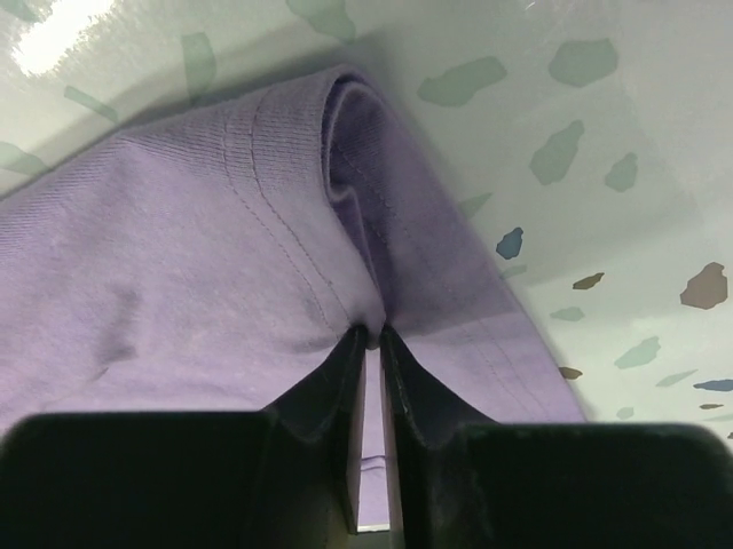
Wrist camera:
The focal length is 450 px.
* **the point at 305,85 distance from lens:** 83 mm
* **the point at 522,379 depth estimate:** 167 mm
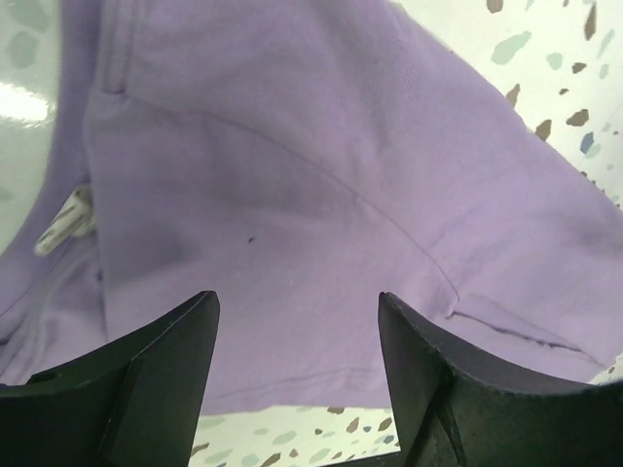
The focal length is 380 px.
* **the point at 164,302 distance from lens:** 184 mm
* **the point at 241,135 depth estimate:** 158 mm
